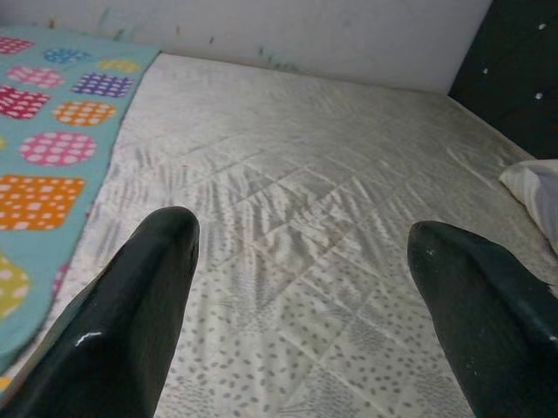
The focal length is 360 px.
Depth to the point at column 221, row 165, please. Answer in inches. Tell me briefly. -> Roughly 28.8 inches.
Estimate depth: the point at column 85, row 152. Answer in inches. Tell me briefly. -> Around 26.6 inches.
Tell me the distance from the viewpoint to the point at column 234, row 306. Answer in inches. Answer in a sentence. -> I'd estimate 18.3 inches.
